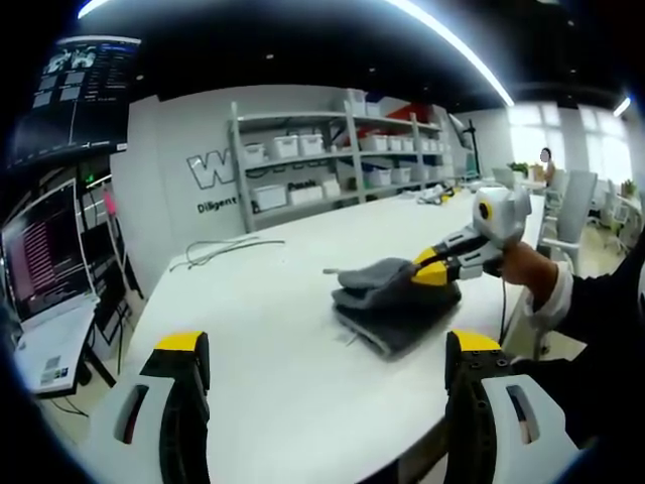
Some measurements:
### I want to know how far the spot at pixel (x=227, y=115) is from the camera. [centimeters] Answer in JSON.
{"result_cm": 258.5}

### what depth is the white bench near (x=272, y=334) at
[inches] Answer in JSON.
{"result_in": 13.3}

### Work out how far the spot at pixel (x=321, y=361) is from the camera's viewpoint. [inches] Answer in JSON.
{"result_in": 10.5}

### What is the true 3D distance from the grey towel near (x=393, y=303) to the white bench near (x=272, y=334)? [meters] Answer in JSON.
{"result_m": 0.209}

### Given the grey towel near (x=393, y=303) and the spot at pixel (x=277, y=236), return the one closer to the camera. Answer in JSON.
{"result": "grey towel near (x=393, y=303)"}

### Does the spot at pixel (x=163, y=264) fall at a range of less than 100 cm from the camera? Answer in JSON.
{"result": false}

